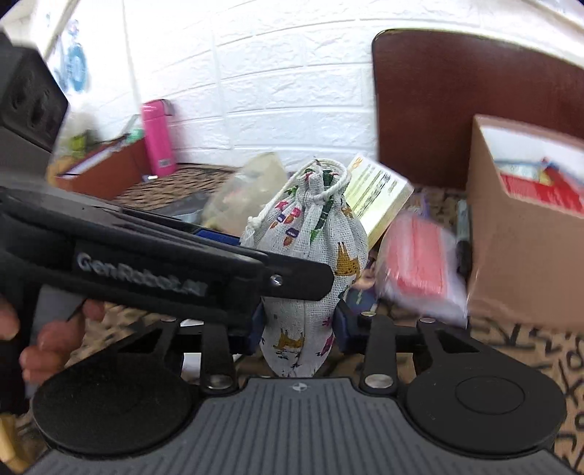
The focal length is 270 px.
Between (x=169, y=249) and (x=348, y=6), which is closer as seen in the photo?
(x=169, y=249)

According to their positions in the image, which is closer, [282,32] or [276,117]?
[282,32]

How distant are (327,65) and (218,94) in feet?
0.844

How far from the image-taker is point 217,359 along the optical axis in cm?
6.5

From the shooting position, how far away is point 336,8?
12.78 inches

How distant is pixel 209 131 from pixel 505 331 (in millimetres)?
651

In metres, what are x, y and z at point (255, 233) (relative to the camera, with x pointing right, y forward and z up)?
(-0.027, 0.163, 0.002)

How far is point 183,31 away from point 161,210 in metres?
0.453

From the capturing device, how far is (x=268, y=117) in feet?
1.643

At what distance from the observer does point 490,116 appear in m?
0.301

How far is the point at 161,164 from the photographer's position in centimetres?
60.5

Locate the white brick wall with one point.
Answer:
[255,80]

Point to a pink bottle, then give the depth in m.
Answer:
(158, 139), 0.578 m

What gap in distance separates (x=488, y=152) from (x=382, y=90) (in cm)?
23.9

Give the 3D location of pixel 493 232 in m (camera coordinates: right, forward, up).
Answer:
(0.134, 0.155, 0.003)

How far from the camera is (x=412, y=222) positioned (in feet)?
0.819

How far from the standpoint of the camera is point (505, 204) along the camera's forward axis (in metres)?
0.138

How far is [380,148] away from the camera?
422 mm

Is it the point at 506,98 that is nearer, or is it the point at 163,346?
the point at 163,346
